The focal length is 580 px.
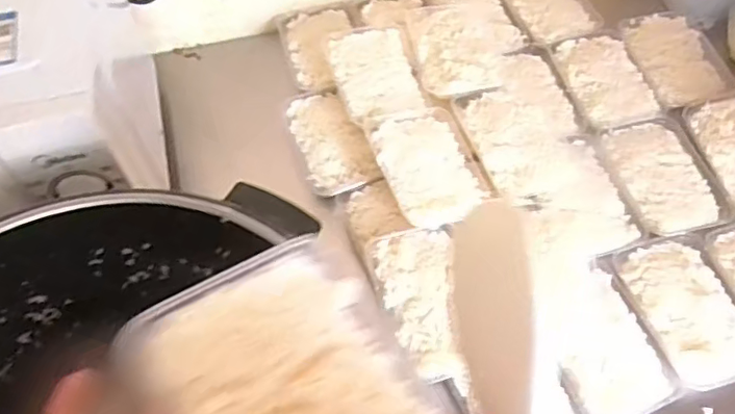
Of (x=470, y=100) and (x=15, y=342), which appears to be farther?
(x=470, y=100)

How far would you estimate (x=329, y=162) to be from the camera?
73.4 centimetres

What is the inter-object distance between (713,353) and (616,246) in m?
0.146

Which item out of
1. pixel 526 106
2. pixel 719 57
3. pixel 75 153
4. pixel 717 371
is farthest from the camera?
pixel 719 57

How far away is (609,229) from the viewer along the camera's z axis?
0.682 meters

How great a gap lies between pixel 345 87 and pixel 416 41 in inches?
4.97

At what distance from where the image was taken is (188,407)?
0.251 meters

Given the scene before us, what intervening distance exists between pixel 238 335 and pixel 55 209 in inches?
9.43

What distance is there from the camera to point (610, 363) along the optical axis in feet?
1.994

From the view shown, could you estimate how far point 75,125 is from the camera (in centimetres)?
46.3

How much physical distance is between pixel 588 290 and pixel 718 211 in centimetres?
21.3

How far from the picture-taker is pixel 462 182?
683 mm

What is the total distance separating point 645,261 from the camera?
66.6 centimetres

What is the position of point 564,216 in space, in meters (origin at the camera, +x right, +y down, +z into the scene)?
(0.227, 0.011, 0.671)

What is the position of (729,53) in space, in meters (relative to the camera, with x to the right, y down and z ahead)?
(0.532, -0.226, 0.859)

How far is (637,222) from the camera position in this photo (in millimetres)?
697

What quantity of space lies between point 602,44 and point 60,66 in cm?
70.2

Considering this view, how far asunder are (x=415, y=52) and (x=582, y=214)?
30.5cm

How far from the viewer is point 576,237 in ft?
2.144

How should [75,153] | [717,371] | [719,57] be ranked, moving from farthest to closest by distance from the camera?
1. [719,57]
2. [717,371]
3. [75,153]

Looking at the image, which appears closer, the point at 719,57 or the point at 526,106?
the point at 526,106

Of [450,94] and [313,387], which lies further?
[450,94]

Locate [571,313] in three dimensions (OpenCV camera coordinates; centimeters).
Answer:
(21.5, 11.3, 61.8)
